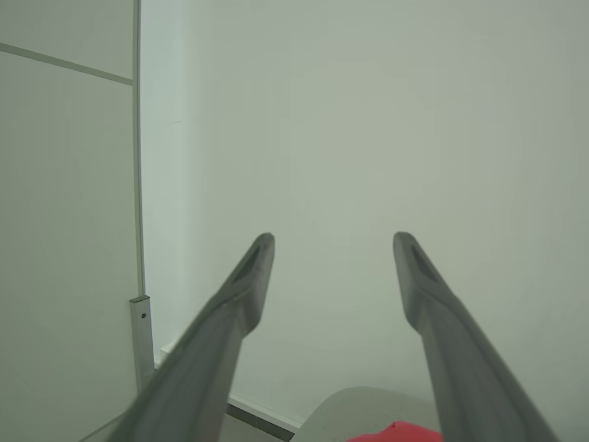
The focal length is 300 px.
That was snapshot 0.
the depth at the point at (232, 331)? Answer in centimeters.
8 centimeters
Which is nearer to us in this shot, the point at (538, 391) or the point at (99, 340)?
the point at (538, 391)
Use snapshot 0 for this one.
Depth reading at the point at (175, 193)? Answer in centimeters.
88 centimeters
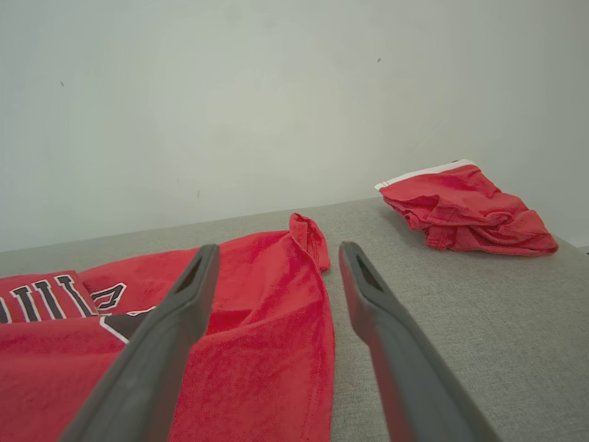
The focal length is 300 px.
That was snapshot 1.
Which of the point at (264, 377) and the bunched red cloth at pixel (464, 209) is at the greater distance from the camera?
the bunched red cloth at pixel (464, 209)
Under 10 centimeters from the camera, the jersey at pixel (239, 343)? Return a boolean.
false
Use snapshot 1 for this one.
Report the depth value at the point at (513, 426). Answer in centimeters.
17 centimeters
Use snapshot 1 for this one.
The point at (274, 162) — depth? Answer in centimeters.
62 centimeters
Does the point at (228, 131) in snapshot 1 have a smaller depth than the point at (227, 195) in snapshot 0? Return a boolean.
true
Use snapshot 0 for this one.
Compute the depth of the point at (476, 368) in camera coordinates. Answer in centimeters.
6 centimeters
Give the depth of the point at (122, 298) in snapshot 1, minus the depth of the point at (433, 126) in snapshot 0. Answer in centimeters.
-27 centimeters
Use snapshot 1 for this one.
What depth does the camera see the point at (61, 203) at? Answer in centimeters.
62 centimeters
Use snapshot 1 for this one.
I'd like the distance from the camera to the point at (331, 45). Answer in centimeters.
55 centimeters
